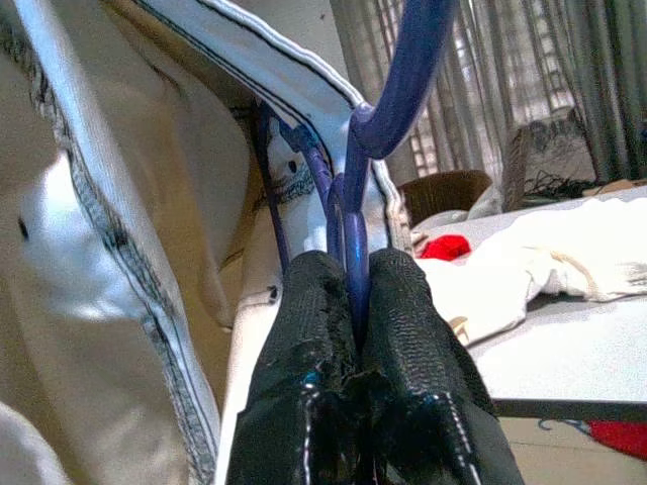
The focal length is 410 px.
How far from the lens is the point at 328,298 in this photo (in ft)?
0.238

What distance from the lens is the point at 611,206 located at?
0.518 metres

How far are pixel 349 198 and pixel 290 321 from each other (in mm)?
33

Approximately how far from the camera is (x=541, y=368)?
0.301 meters

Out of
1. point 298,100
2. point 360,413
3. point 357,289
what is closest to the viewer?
point 360,413

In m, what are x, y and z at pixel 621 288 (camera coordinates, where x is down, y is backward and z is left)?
(0.044, -0.367, -0.269)

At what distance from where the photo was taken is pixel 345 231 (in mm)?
92

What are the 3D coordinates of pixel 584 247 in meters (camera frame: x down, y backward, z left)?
(0.007, -0.391, -0.252)

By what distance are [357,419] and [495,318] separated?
346mm

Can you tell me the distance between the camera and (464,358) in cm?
6.5

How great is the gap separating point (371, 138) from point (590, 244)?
0.413m

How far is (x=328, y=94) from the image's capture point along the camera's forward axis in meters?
0.110

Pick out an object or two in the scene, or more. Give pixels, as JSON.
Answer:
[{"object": "blue hanger", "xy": [355, 233]}]

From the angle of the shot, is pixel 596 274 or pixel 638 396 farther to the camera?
pixel 596 274

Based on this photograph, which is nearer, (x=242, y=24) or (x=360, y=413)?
(x=360, y=413)

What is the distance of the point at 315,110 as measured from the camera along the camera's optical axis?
115 millimetres

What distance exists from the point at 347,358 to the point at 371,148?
0.035 metres

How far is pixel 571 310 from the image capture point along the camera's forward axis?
36.3cm
